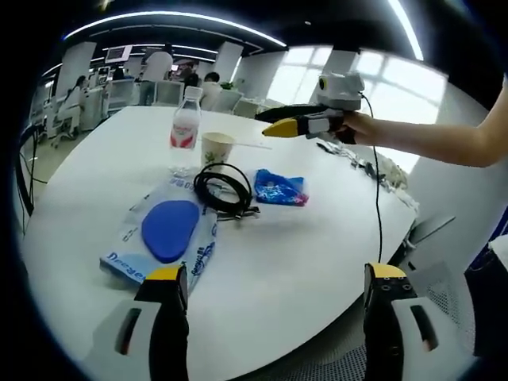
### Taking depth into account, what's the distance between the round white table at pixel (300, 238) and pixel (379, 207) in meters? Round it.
0.51 m

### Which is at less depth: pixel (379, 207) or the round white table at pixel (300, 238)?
The round white table at pixel (300, 238)

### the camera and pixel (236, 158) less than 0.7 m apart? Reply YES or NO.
YES

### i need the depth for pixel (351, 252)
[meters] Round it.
0.30 m

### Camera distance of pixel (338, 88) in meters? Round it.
0.22 m

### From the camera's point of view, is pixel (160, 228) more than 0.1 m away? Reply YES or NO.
YES

